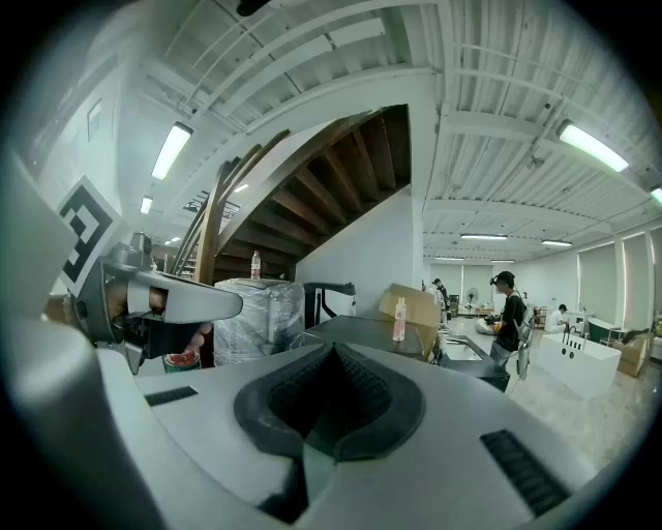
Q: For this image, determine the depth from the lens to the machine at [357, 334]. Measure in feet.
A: Roughly 2.6 feet from the viewpoint.
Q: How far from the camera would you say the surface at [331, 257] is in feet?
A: It's about 7.5 feet away.
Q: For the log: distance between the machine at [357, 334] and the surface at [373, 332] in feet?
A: It comes to 0.4 feet.
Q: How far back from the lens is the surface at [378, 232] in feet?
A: About 6.8 feet from the camera.
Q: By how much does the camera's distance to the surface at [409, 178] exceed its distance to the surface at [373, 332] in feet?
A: Around 3.4 feet deeper.
